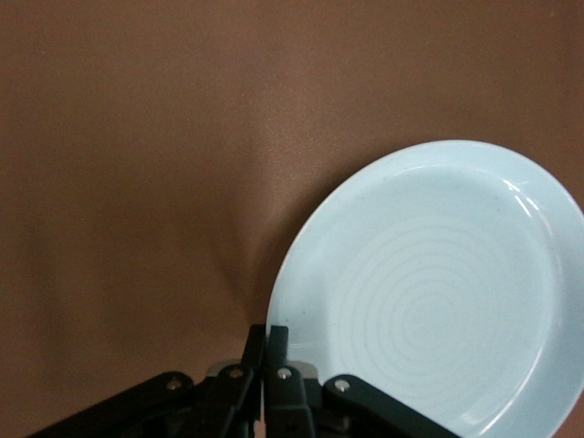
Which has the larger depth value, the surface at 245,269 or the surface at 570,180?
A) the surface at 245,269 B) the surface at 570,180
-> B
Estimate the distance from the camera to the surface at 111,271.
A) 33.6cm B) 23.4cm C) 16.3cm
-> C
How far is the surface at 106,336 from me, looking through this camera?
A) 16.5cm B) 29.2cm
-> A
